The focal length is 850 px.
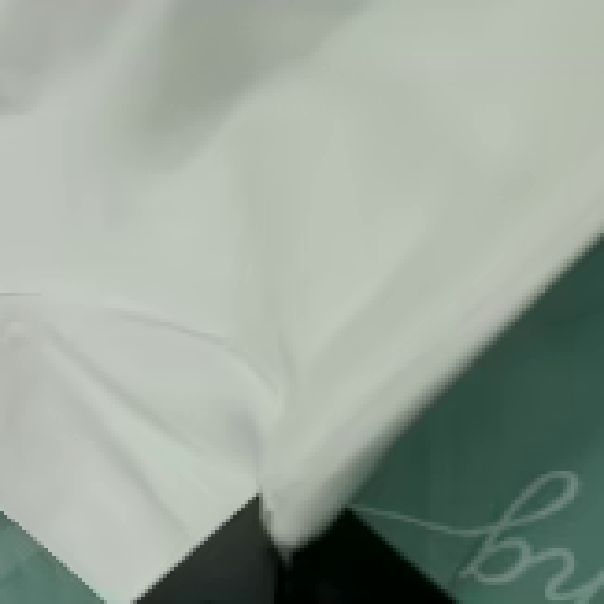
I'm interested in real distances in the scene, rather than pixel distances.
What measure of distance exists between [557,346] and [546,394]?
0.041 ft

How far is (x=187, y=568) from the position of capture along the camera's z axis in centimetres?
14.2

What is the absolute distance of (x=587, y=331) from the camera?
20.0cm

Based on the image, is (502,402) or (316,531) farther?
(502,402)

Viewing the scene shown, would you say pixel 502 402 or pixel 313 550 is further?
pixel 502 402

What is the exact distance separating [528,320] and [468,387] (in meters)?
0.024

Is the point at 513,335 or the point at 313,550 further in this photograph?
the point at 513,335

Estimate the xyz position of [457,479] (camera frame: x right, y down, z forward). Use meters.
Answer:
(0.041, 0.047, 0.225)

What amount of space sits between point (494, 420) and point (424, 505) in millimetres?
34

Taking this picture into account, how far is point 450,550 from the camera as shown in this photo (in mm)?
229

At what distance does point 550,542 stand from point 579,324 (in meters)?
0.057

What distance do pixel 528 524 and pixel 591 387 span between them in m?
0.041

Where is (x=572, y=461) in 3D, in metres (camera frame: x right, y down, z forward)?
(0.066, 0.039, 0.207)

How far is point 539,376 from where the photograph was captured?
0.208 m

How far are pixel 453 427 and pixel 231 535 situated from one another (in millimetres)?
85

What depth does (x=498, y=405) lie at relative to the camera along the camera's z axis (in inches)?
8.48

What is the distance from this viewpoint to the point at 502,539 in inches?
8.69

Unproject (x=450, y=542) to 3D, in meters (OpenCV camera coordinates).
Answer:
(0.040, 0.065, 0.229)

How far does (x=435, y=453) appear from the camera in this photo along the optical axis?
0.747 feet

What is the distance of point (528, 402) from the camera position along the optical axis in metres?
0.211

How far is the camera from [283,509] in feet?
0.567
